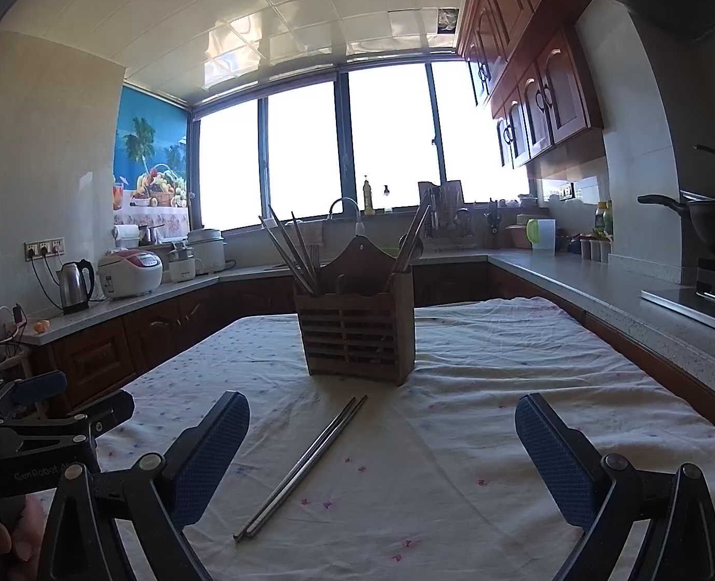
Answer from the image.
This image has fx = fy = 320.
The image puts point [307, 201] at a depth of 7.6 feet.
Between point [531, 481] and point [185, 468], the more distant from the lens is point [531, 481].
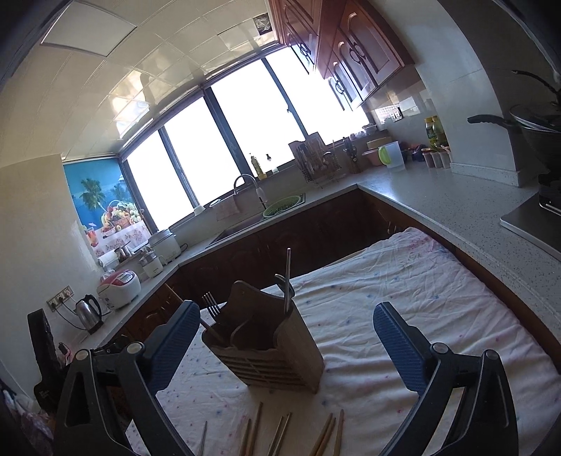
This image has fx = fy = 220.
The image puts point [281, 116] at a depth of 5.9 feet.
Between point [203, 104] and point [273, 226], the more distant from the lens is point [203, 104].
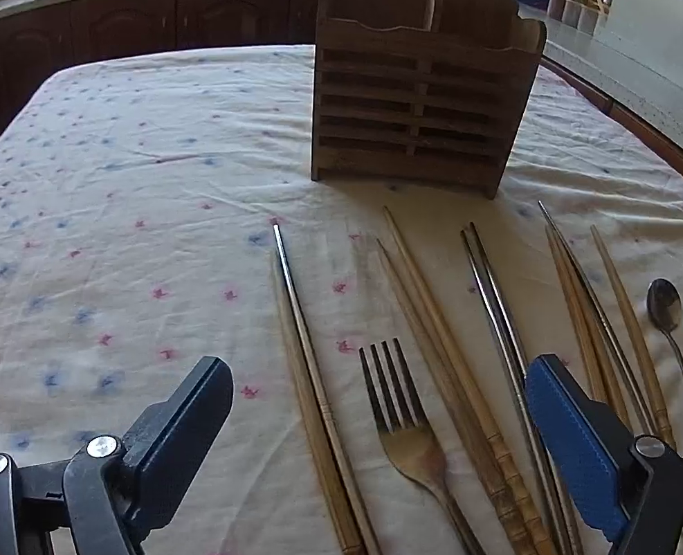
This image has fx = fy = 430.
The image puts point [643, 467] at a depth of 0.2 feet.
Between point [286, 232] and point [53, 383], the more distant from the lens is point [286, 232].
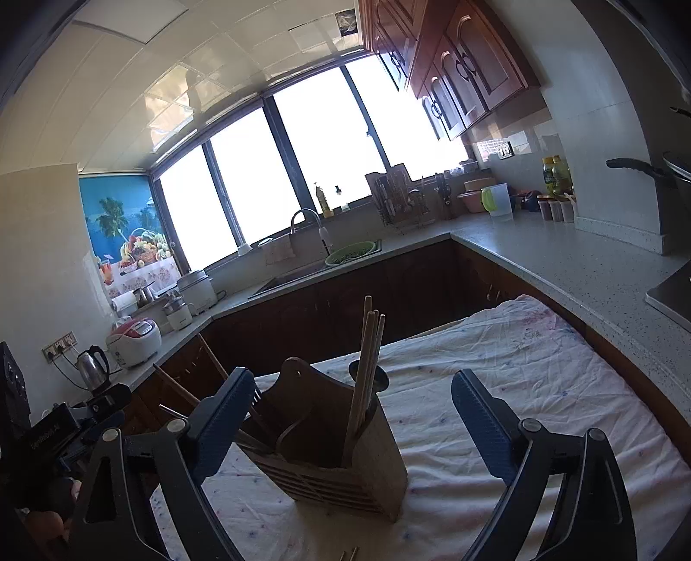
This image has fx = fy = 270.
The image puts point [483, 197] at a depth of 3.2 feet.
Between point [384, 237] and point [443, 84], the more distant from the lens is point [384, 237].
